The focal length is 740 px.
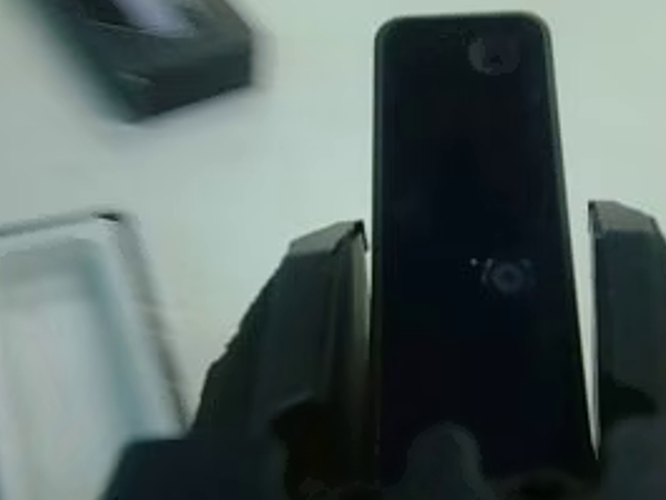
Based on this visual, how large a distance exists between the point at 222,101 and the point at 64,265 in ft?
0.341

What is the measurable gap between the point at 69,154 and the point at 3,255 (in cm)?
6.3

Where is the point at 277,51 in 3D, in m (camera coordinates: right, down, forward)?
(-0.023, -0.085, 0.331)

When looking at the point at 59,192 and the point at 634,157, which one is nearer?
the point at 59,192

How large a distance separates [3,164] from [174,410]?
0.119 metres

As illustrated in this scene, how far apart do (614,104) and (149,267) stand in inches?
8.94

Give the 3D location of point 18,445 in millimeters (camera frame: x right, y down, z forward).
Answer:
(-78, 50, 206)

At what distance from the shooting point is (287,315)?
0.092 meters

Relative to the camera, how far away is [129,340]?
0.734 ft

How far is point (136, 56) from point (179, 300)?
3.55 inches

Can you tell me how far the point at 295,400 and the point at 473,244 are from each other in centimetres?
3.6

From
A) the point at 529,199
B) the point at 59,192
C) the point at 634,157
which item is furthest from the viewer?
the point at 634,157

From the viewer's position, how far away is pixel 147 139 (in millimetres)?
295

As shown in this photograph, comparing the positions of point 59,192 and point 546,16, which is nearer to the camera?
point 59,192

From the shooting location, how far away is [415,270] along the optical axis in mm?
102

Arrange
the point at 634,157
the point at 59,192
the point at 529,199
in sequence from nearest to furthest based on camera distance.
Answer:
the point at 529,199, the point at 59,192, the point at 634,157

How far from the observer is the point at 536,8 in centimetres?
37.9

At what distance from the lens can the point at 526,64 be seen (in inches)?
4.35

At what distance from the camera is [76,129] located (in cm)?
29.2

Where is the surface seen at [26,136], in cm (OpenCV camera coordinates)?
(-10.6, -4.0, 28.8)

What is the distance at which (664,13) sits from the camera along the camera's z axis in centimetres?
39.7

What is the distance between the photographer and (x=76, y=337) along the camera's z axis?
0.743 feet
